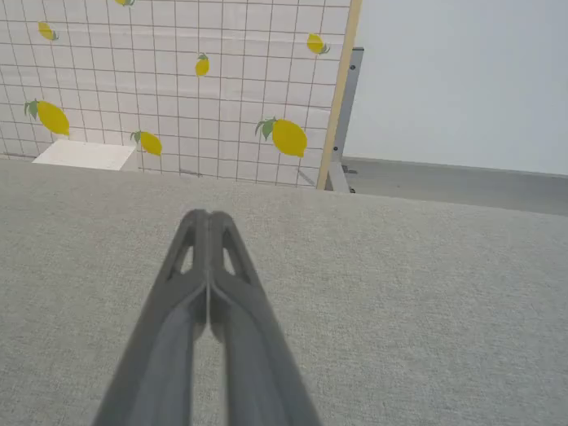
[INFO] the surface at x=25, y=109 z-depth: 88.9 centimeters
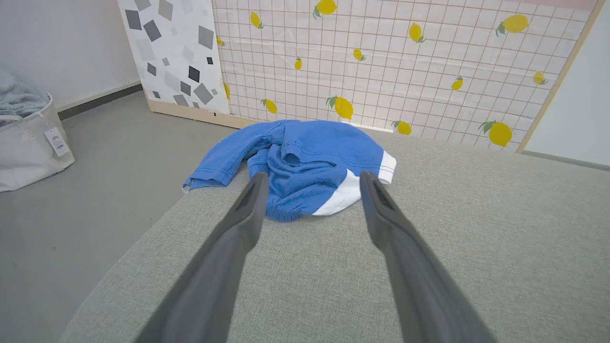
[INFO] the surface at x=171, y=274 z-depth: 22.7 centimeters
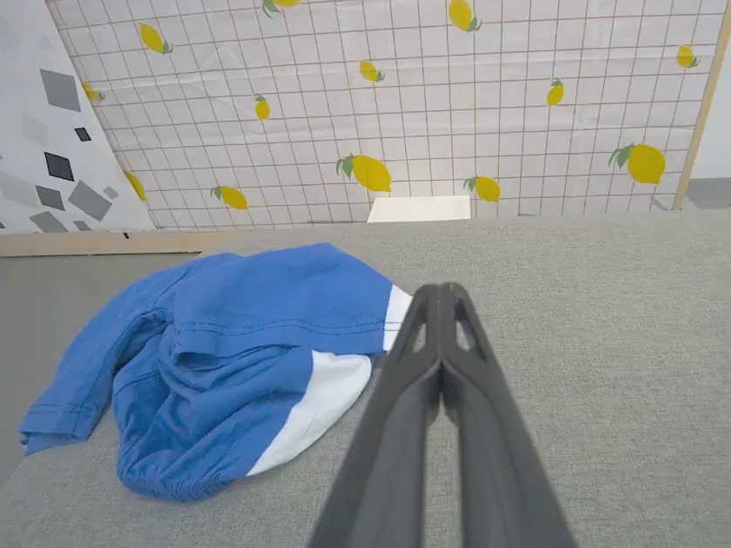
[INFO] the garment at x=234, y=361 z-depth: 27.9 centimeters
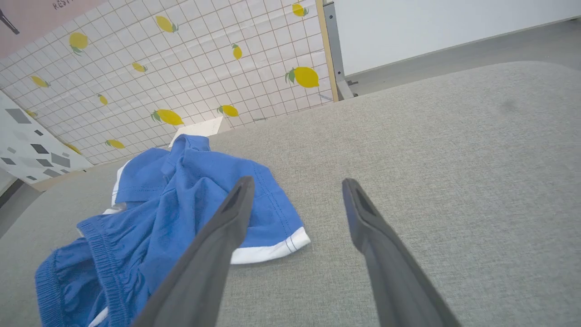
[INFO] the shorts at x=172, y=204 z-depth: 22.4 centimeters
